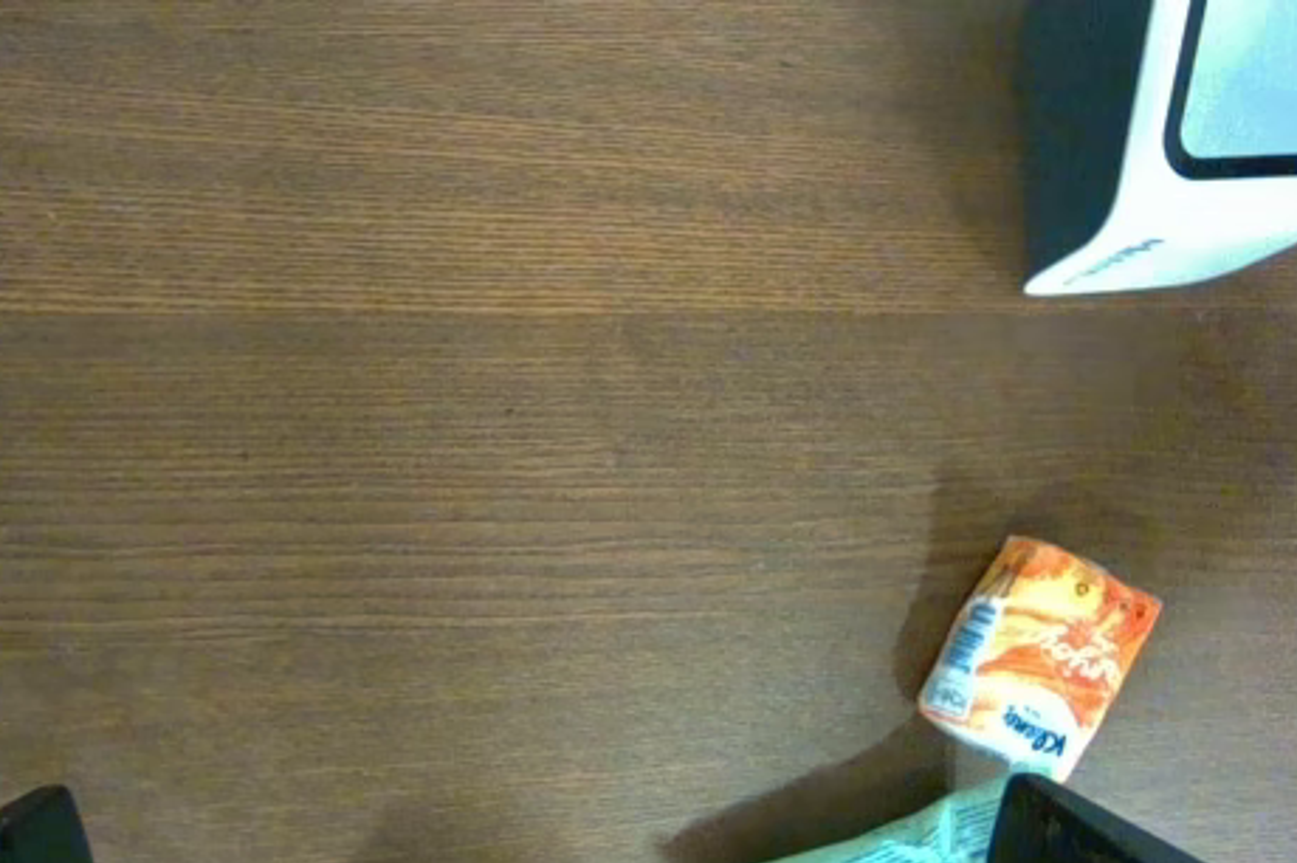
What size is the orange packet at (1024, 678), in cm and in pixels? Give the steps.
Actual span: about 7.4 cm
Endpoints: (988, 747), (1087, 561)
Apparent span = sqrt((1087 - 988)^2 + (747 - 561)^2) = 211 px
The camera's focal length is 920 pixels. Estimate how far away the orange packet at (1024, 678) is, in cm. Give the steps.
Distance = focal length * actual span / apparent span = 920 * 7.4 / 211 = 32.3 cm
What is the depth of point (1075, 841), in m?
0.082
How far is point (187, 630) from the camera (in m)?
0.292
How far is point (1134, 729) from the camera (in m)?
0.354
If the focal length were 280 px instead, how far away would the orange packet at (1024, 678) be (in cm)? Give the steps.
Distance = focal length * actual span / apparent span = 280 * 7.4 / 211 = 9.8 cm
